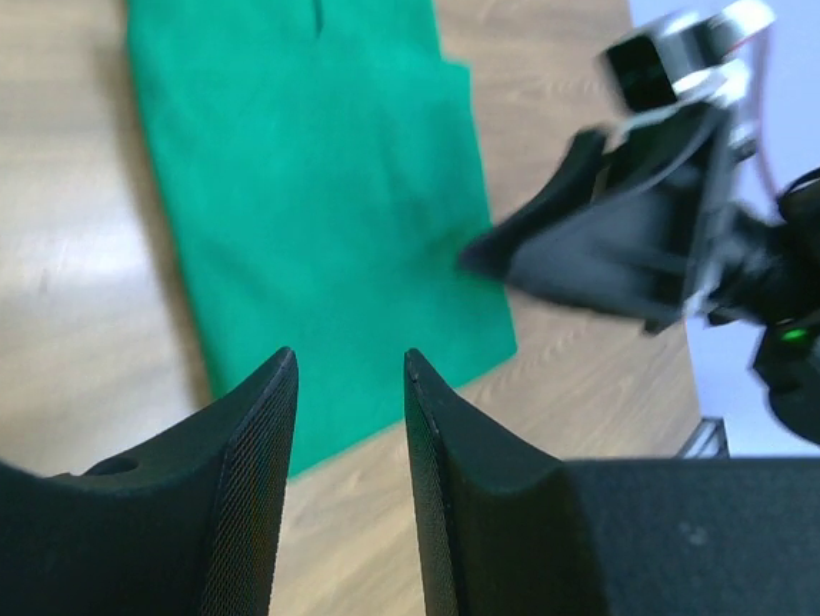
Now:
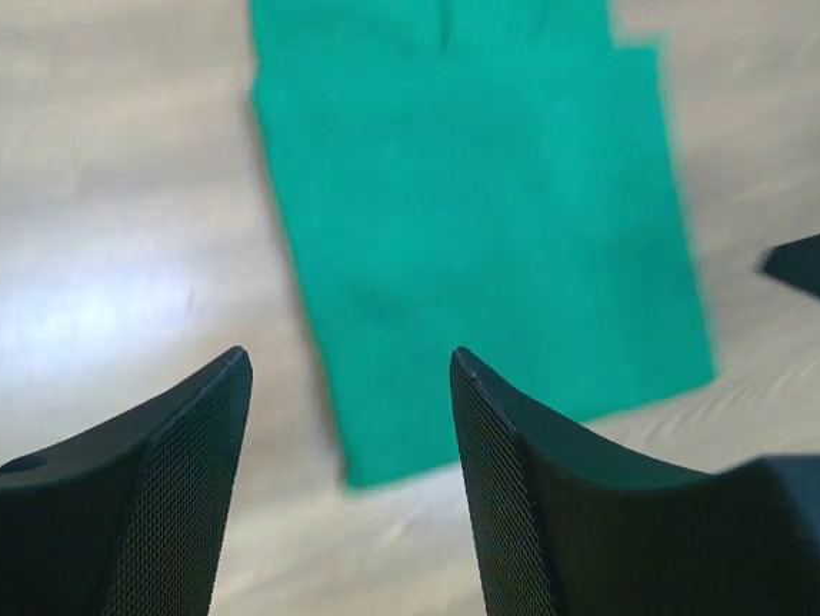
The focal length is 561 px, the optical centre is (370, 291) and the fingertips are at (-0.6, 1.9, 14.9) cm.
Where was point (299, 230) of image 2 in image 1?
[181, 200]
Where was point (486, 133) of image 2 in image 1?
[355, 120]
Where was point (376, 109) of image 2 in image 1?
[258, 81]
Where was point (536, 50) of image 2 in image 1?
[389, 50]
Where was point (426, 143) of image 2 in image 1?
[305, 123]
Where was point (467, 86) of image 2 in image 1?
[338, 74]
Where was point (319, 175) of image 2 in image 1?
[203, 141]
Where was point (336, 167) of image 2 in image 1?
[220, 136]
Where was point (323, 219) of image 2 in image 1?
[208, 190]
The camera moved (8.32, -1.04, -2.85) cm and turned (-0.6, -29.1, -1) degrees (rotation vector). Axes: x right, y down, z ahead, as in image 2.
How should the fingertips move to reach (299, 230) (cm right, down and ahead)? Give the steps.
Match in image 1: (181, 200)
Lens distortion: small
Corrected for the turn = (181, 200) rotated by (0.6, 29.1, 1) degrees = (475, 197)
Disparity in x = 475 - 299 = 176 px
Pixels from centre = 475 - 370 = 105 px
Depth = (focal length · move right - pixels from centre · move ahead) / disparity = (561 · 8.32 - 105 · (-2.85)) / 176 = (4667.52 - (-299.25)) / 176 = 4966.77 / 176 = 28.2 cm
Right of the camera = (x - centre x) · depth / focal length = (299 - 370) · 28.2 / 561 = -3.6 cm
Down from the camera = (y - centre y) · depth / focal length = (230 - 291) · 28.2 / 561 = -3.1 cm
Offset = (right, down, depth) - fingertips = (-3.6, -3.1, 28.2) - (-0.6, 1.9, 14.9) = (-3.0, -5.0, 13.3) cm
Between the fingers? no
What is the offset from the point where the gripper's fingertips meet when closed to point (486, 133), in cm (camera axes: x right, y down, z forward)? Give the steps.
Match in image 1: (355, 120)
Lens distortion: small
Corrected for the turn = (355, 120) rotated by (0.6, 29.1, 1) degrees = (667, 93)
Disparity in x = 667 - 486 = 181 px
Pixels from centre = 667 - 370 = 297 px
Depth = (focal length · move right - pixels from centre · move ahead) / disparity = (561 · 8.32 - 297 · (-2.85)) / 181 = (4667.52 - (-846.45)) / 181 = 5513.97 / 181 = 30.5 cm
Right of the camera = (x - centre x) · depth / focal length = (486 - 370) · 30.5 / 561 = 6.3 cm
Down from the camera = (y - centre y) · depth / focal length = (133 - 291) · 30.5 / 561 = -8.6 cm
Offset = (right, down, depth) - fingertips = (6.3, -8.6, 30.5) - (-0.6, 1.9, 14.9) = (6.9, -10.5, 15.6) cm
Between the fingers? no
